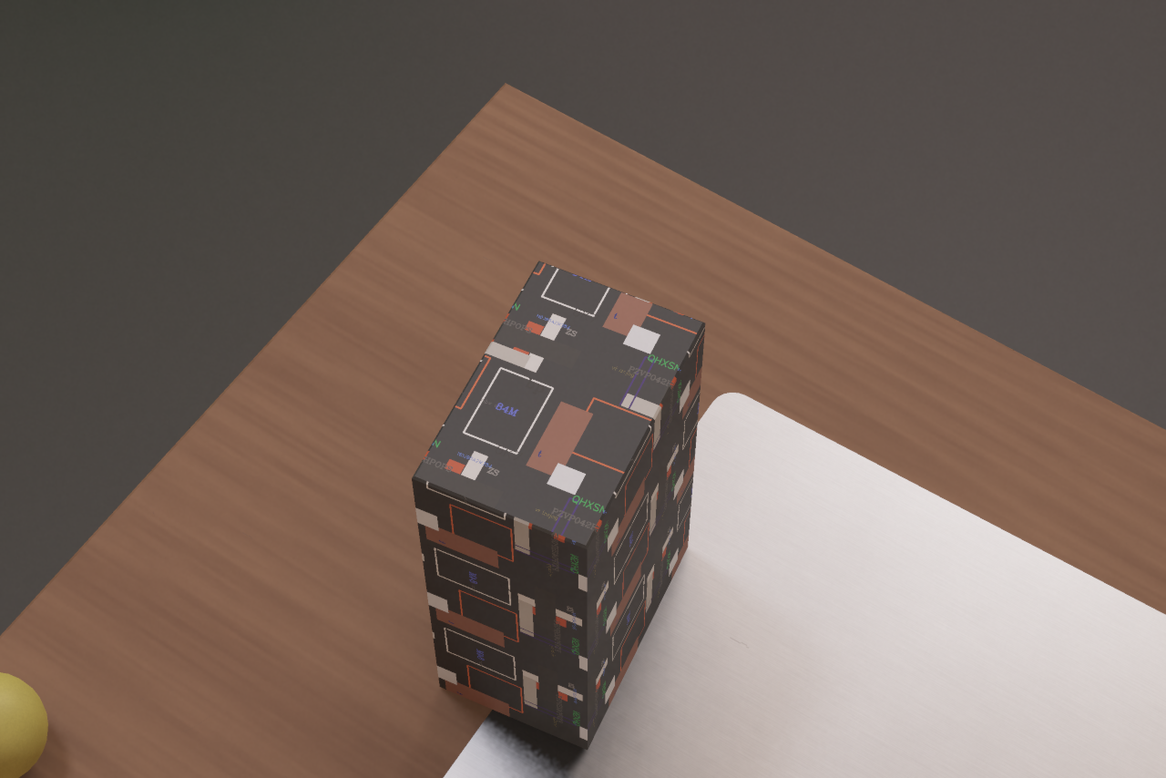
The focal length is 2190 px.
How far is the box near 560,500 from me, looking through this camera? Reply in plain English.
In camera coordinates, the box near 560,500 has a depth of 71.3 cm.
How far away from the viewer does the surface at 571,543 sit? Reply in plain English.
The distance between the lens and the surface at 571,543 is 70.5 cm.
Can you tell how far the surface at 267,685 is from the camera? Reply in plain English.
The surface at 267,685 is at a depth of 85.5 cm.
